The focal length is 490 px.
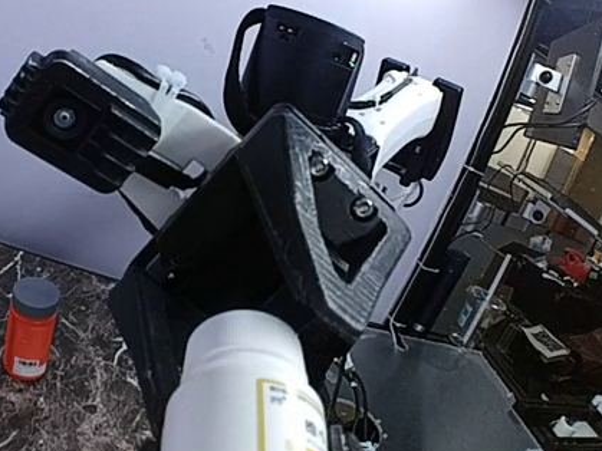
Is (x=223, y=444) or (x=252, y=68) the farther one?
(x=252, y=68)

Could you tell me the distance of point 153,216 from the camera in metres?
0.199

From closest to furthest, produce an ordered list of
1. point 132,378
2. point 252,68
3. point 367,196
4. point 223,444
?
point 223,444
point 367,196
point 252,68
point 132,378

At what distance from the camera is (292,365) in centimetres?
9.8

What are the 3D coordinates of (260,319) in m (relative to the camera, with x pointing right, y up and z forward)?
(-0.009, -0.021, 0.109)

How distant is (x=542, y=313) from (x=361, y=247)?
373.9 centimetres

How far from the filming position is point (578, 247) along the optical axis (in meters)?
4.478

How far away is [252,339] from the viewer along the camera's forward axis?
0.334 feet

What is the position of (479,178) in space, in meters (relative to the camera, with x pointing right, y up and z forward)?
(0.331, 0.082, 0.873)

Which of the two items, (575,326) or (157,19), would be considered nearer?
(157,19)

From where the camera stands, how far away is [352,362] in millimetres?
754

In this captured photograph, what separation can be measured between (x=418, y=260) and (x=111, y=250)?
1.857 ft

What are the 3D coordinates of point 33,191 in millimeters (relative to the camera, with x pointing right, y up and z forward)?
(-441, 53, 732)

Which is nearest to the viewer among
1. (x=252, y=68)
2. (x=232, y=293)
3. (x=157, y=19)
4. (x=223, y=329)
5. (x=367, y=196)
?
(x=223, y=329)

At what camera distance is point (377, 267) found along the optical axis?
5.56 inches

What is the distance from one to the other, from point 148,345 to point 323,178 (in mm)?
78

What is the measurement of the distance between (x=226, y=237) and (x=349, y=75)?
0.118m

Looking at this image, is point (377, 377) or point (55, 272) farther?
point (377, 377)

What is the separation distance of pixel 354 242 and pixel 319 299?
0.194ft

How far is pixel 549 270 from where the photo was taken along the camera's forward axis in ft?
11.584

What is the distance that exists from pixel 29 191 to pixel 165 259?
0.670 meters

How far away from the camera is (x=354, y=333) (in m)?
0.109

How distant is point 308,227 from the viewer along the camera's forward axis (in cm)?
12.5
